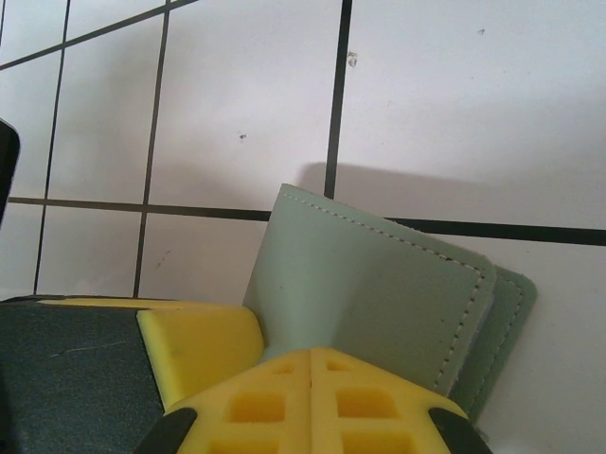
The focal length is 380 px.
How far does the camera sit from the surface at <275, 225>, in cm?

12.1 centimeters

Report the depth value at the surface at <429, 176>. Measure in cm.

11.2 centimeters

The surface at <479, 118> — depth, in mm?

106 millimeters

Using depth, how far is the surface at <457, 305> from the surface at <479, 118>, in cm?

5.6 centimeters

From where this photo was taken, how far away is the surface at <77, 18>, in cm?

22.9 centimeters

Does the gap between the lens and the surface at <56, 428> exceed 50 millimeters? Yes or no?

Yes

